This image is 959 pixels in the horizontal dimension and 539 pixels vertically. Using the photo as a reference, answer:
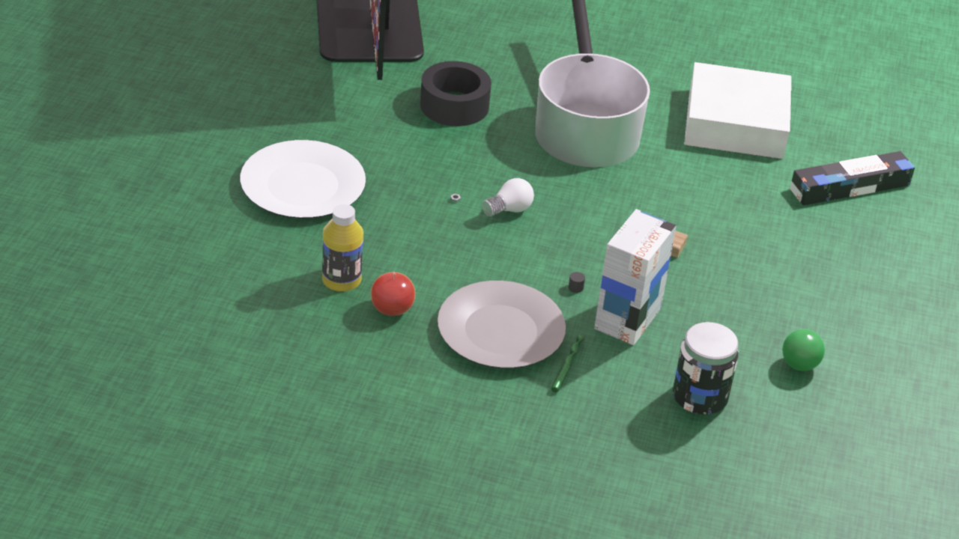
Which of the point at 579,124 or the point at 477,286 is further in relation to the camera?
the point at 579,124

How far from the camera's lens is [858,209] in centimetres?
277.7

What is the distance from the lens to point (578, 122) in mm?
2757

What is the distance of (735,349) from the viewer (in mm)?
2363

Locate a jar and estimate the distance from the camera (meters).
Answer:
(706, 368), 2.359 meters

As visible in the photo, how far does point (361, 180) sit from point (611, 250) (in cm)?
46.5

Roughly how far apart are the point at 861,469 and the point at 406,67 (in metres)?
1.046

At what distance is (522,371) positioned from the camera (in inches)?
96.69

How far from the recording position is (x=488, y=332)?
2.503 m

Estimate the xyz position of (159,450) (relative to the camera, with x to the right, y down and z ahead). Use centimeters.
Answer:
(-40.0, 22.7, 230.1)

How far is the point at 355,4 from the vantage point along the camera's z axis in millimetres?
3089

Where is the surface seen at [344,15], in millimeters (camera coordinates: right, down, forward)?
(-225, -424, 3061)

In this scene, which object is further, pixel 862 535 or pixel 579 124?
pixel 579 124

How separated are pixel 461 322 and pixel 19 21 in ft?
3.267

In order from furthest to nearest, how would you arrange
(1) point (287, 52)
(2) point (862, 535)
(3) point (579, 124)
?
(1) point (287, 52), (3) point (579, 124), (2) point (862, 535)

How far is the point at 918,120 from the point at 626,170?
515mm

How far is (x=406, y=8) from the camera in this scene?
309.0 centimetres

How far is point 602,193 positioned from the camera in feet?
9.060

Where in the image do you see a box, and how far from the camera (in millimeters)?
[739, 111], 2855 millimeters
